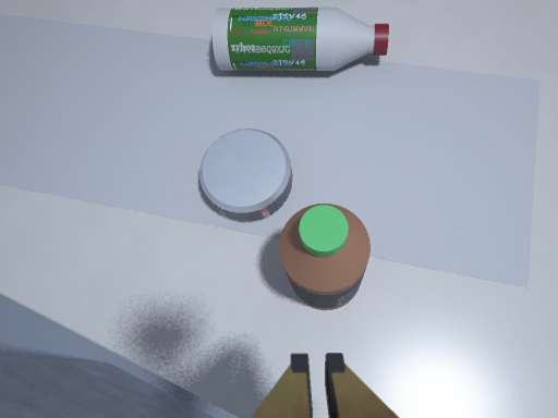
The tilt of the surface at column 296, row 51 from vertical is 28°.
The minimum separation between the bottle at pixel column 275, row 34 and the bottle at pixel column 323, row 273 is 17.1 centimeters.
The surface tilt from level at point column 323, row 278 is 56°.
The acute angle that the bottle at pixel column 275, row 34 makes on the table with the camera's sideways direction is 5°.
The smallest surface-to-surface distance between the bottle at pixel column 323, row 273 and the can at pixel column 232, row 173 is 4.2 centimeters.
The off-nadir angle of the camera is 21°.
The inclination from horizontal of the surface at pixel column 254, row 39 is 40°.
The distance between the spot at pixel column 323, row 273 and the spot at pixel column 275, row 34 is 25.4 centimeters.
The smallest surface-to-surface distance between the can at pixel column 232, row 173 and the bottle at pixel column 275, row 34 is 7.3 centimeters.
